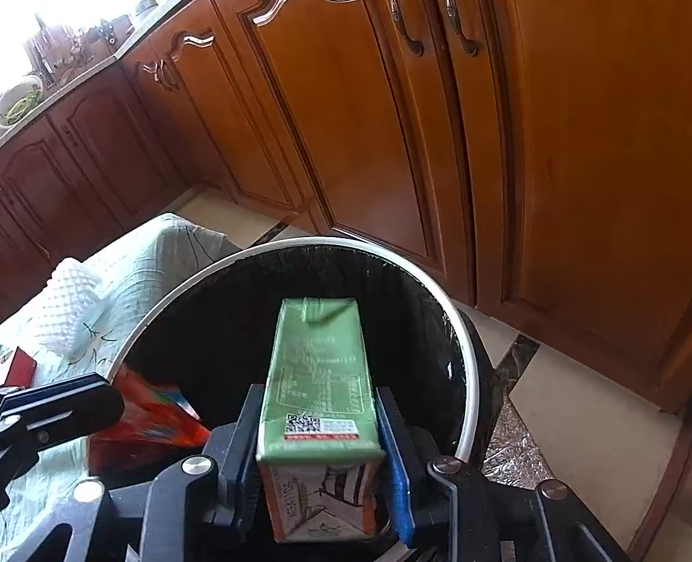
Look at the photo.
Q: Would you say the spot at <183, 139> sits under 300 cm away from the camera?
A: yes
Q: Distance, the green carton at <319, 386> to the snack wrapper at <143, 419>?
A: ~8.2 cm
Q: The green carton at <319, 386> is how far from the camera?
A: ~11.2 cm
